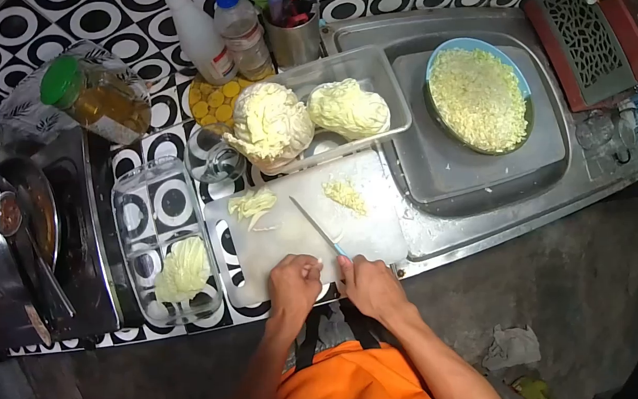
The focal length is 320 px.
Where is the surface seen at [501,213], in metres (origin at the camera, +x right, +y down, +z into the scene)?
(0.355, 0.023, 0.553)

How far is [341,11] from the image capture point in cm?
55.4

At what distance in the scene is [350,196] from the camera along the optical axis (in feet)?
1.751

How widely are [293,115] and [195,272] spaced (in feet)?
1.094

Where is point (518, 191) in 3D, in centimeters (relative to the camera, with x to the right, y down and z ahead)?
(44.3, -2.4, 61.7)

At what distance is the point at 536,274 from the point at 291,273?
56.69 inches

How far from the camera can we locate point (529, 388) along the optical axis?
112.4 centimetres

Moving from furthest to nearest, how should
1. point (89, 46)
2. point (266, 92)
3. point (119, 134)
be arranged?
1. point (119, 134)
2. point (89, 46)
3. point (266, 92)

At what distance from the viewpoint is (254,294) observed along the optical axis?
54.8cm

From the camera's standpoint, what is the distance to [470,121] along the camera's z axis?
436 millimetres

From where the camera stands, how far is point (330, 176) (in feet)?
1.785

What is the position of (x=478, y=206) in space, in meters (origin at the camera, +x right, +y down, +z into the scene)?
(0.331, 0.011, 0.613)

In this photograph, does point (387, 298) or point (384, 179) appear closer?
point (387, 298)

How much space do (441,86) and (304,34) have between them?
0.234 meters

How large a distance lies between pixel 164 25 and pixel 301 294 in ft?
1.611

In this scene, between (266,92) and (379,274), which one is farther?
(379,274)

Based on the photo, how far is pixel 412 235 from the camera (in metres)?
0.548

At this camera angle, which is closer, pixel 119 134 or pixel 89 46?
pixel 89 46

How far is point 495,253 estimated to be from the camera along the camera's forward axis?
4.236 feet

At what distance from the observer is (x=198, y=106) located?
1.891 feet

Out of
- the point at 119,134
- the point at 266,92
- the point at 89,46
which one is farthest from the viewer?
the point at 119,134

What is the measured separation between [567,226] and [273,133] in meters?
1.654

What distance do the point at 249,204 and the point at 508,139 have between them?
0.445 meters
